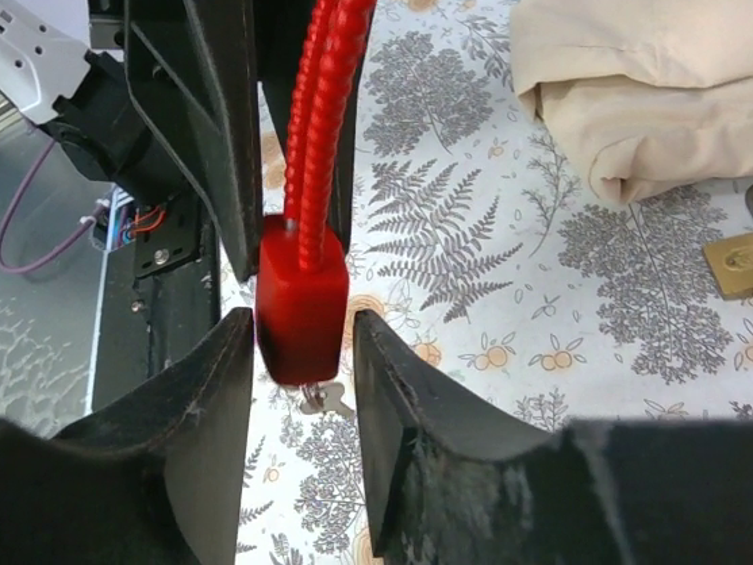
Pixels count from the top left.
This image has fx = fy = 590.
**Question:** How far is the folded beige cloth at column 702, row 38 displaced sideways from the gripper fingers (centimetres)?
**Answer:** Right: 23.1 centimetres.

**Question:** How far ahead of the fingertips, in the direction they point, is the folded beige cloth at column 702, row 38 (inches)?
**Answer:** 9.0 inches.

